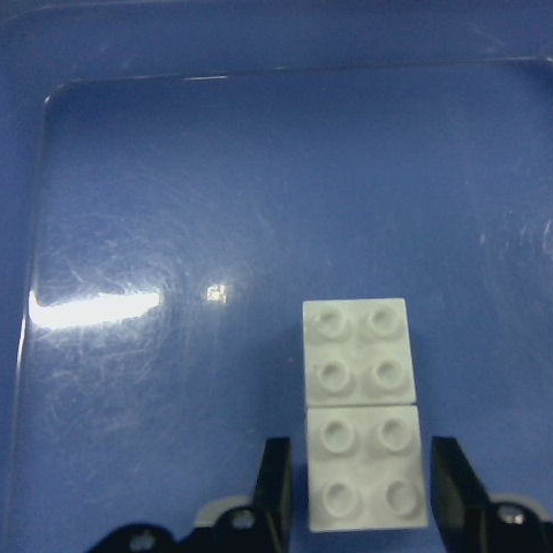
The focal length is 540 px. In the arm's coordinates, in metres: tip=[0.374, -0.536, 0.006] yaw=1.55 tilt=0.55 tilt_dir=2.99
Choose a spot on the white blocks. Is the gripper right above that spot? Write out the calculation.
White blocks: at (360, 380)
Going straight down, the gripper lands at: (360, 469)
Gap right in the image ~ -0.001 m
Gap up in the image ~ 0.023 m
Image right, in the arm's axes = (cos(yaw), sin(yaw)) = (cos(1.55), sin(1.55)) = (0.021, 1.000)
Image up, in the arm's axes = (-sin(yaw), cos(yaw)) = (-1.000, 0.021)
Move = gap right * image right + gap up * image up = -0.001 * (0.021, 1.000) + 0.023 * (-1.000, 0.021) = (-0.023, -0.001) m
New position = tip + move = (0.374, -0.536) + (-0.023, -0.001) = (0.351, -0.537) m
Length of the move = sqrt((-0.023)**2 + (-0.001)**2) = 0.023 m
Lined up (within 0.02 m)? 0.023 >= 0.02, so no
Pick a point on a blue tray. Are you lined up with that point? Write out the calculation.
Blue tray: at (158, 206)
Going straight down, the gripper lands at: (360, 469)
Gap right in the image ~ -0.070 m
Gap up in the image ~ 0.093 m
Image right, in the arm's axes = (cos(yaw), sin(yaw)) = (cos(1.55), sin(1.55)) = (0.021, 1.000)
Image up, in the arm's axes = (-sin(yaw), cos(yaw)) = (-1.000, 0.021)
Move = gap right * image right + gap up * image up = -0.070 * (0.021, 1.000) + 0.093 * (-1.000, 0.021) = (-0.094, -0.068) m
New position = tip + move = (0.374, -0.536) + (-0.094, -0.068) = (0.280, -0.604) m
Length of the move = sqrt((-0.094)**2 + (-0.068)**2) = 0.116 m
Lined up (within 0.02 m)? 0.116 >= 0.02, so no
